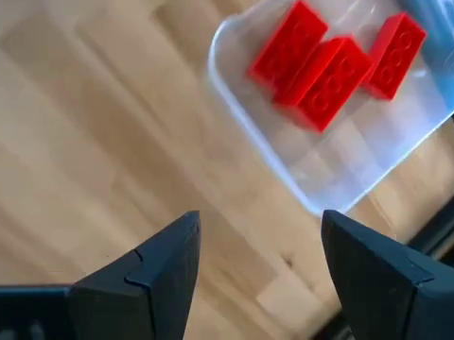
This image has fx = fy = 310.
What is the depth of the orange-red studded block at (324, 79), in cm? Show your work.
Actual size ≈ 3.9 cm
Opposite edges: (307, 64), (347, 99)
Size in pixels = √((347 - 307)² + (99 - 64)²) = 53 px
Depth = focal length × actual size / size in pixels = 310 × 3.9 / 53 = 22.8 cm
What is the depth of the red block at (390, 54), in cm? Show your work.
Actual size ≈ 3.7 cm
Opposite edges: (372, 45), (411, 66)
Size in pixels = √((411 - 372)² + (66 - 45)²) = 44 px
Depth = focal length × actual size / size in pixels = 310 × 3.7 / 44 = 26.1 cm
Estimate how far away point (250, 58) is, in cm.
24.5
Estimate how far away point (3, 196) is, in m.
0.21
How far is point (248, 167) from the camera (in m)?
0.27
